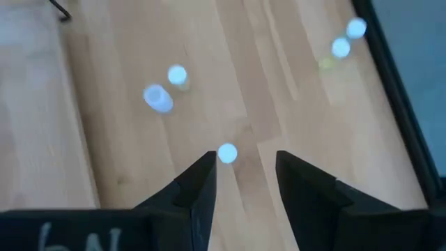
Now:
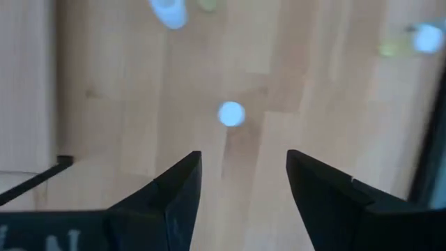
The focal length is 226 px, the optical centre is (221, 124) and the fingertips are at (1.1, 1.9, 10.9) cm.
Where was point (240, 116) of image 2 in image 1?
[235, 152]
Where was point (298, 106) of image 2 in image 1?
[280, 130]
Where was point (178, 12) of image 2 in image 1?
[166, 100]
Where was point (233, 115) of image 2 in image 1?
[229, 153]
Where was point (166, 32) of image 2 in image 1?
[162, 116]
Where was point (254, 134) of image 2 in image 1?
[256, 166]
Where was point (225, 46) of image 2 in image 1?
[207, 108]
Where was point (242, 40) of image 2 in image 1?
[217, 99]
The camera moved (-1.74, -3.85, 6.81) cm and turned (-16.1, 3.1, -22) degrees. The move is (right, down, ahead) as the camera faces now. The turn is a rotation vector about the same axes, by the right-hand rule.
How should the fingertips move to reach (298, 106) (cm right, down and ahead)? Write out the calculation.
Same point in image 1: (280, 130)
Lens distortion: small
Corrected for the turn = (280, 130) rotated by (16.1, -3.1, 22) degrees = (274, 87)
Parallax in x = 274 − 298 = -24 px
Pixels from centre = 274 − 221 = 53 px
Depth = (focal length × move right − pixels from centre × move ahead) / parallax = (226 × (-1.74) − 53 × 6.81) / (-24) = (-393.24 − 360.93) / (-24) = -754.17 / (-24) = 31.4 cm
Right of the camera = (x − centre x) × depth / focal length = (298 − 221) × 31.4 / 226 = 10.7 cm
Down from the camera = (y − centre y) × depth / focal length = (106 − 124) × 31.4 / 226 = -2.5 cm
From the fingertips = (right, down, depth) − fingertips = (10.7, -2.5, 31.4) − (1.1, 1.9, 10.9) = (9.6, -4.4, 20.5) cm
Between the fingers? no
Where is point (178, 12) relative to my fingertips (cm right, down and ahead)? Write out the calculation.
Same point in image 1: (166, 100)
Lens distortion: small
Corrected for the turn = (166, 100) rotated by (16.1, -3.1, 22) degrees = (175, 9)
Parallax in x = 175 − 178 = -3 px, too small to triangulate
Estimated depth ≈ 23.0 cm
Right of the camera = (x − centre x) × depth / focal length = (178 − 221) × 23.0 / 226 = -4.4 cm
Down from the camera = (y − centre y) × depth / focal length = (12 − 124) × 23.0 / 226 = -11.4 cm
From the fingertips = (right, down, depth) − fingertips = (-4.4, -11.4, 23.0) − (1.1, 1.9, 10.9) = (-5.5, -13.3, 12.1) cm
Between the fingers? no
